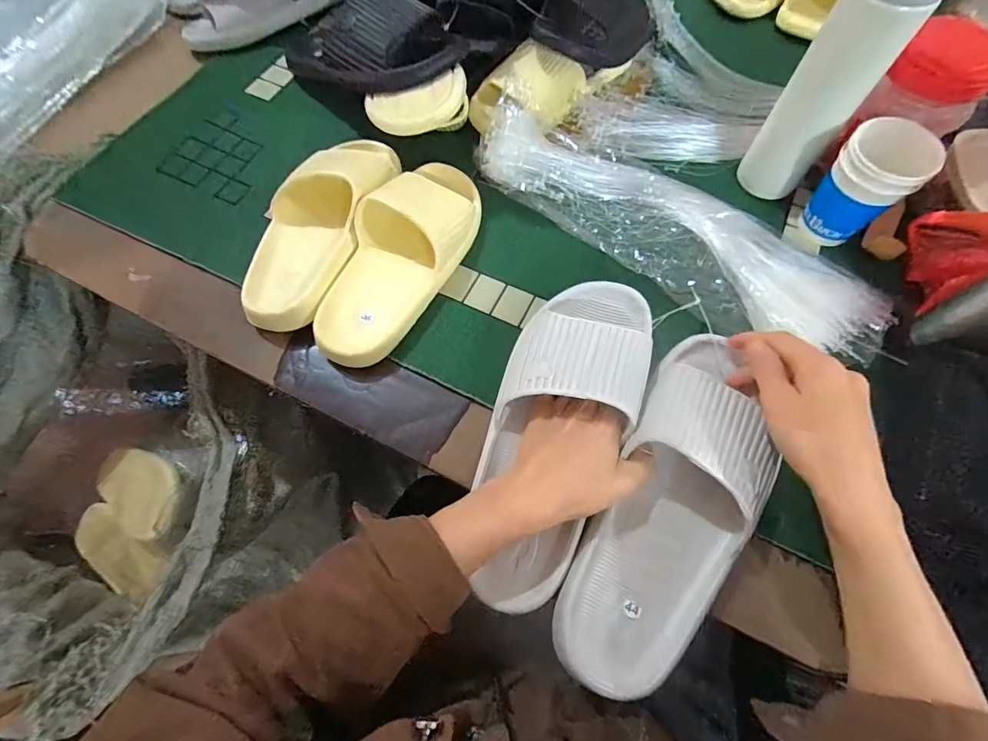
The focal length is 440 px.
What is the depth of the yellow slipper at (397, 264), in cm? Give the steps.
Edge pixels: (457, 169), (322, 354)
Physical span across the line of sight ≈ 22.1 cm
Span in pixels = √((457 - 322)² + (354 - 169)²) = 229 px
Depth = focal length × physical span / span in pixels = 440 × 22.1 / 229 = 42.5 cm
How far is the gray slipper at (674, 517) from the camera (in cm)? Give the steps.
Edge pixels: (724, 337), (573, 678)
Physical span across the line of sight ≈ 28.1 cm
Span in pixels = √((724 - 573)² + (678 - 337)²) = 373 px
Depth = focal length × physical span / span in pixels = 440 × 28.1 / 373 = 33.1 cm
